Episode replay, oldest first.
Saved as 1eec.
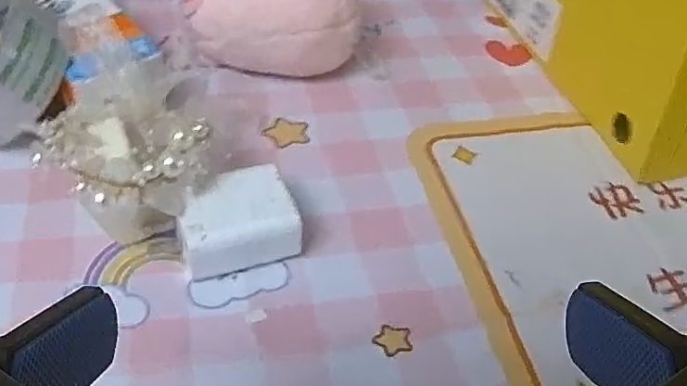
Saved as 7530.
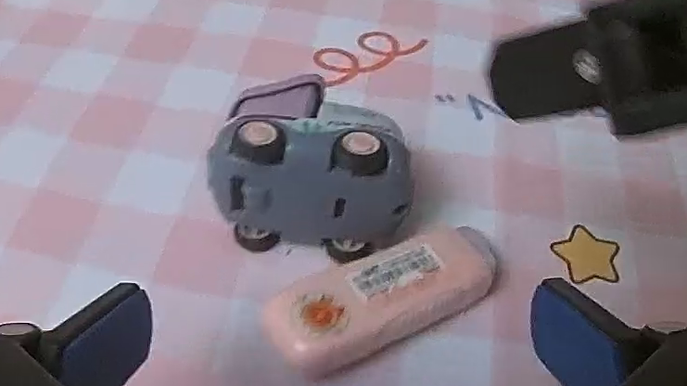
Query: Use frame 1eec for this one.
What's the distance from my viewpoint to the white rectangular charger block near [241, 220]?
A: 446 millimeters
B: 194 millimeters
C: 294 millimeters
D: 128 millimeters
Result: C
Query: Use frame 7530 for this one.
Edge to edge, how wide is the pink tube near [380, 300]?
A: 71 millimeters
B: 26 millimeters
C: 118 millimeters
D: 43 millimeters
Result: B
